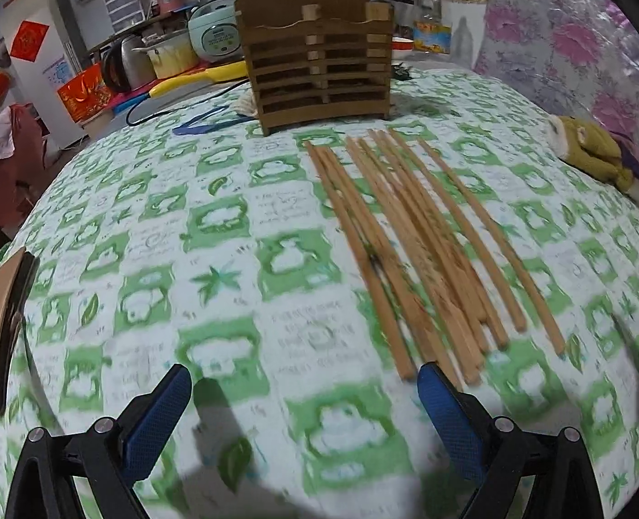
Could you tell me how far apart the spot at pixel (488, 167) and the slatted wooden utensil holder seen at (318, 64) really are (cm)? Tell me briefly.
Answer:
Best guess: 18.2 cm.
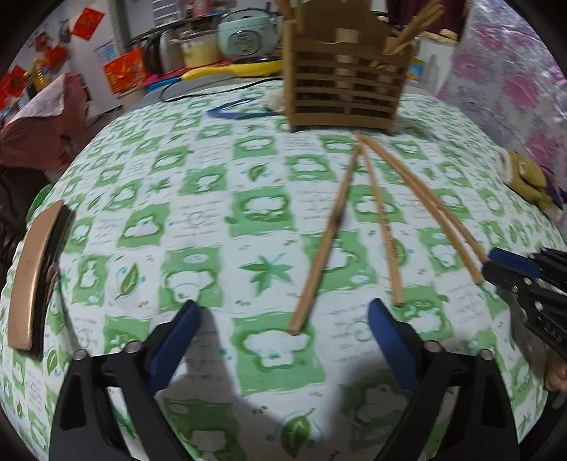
Could you tell me how far apart the spot at pixel (279, 283) and the spot at pixel (380, 270) really are (cm)? Tell me briefly.
Answer:
Best guess: 6.6 cm.
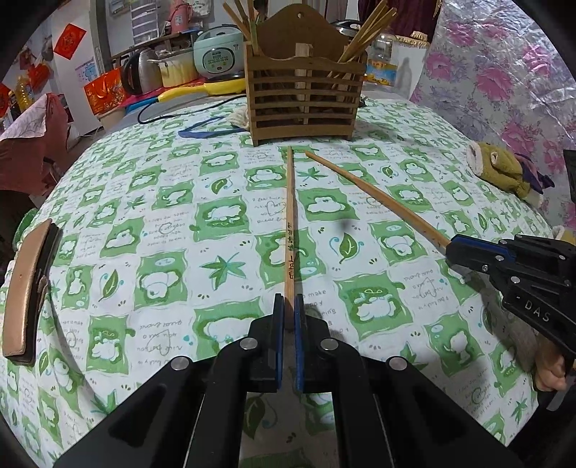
Could you tell me how far apart the slatted wooden utensil holder seen at (303, 94) and the blue strap seen at (200, 134) really are (cm)? Tell me briefly.
Answer:
Best guess: 15.4 cm.
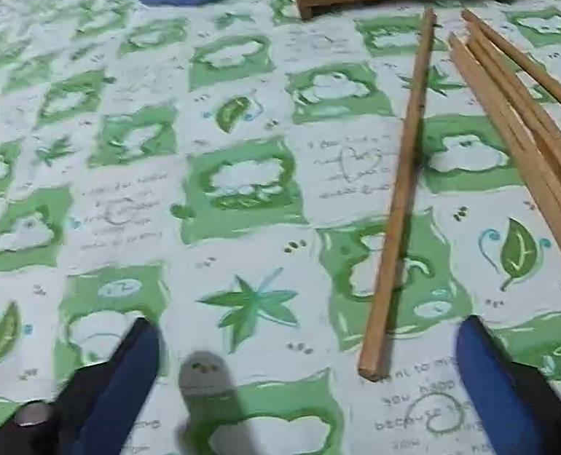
Could you tell me how far apart the green-and-white tablecloth seen at (133, 161) and the spot at pixel (307, 392) really are (cm)? Tell me briefly.
Answer:
Best guess: 12.3 cm.
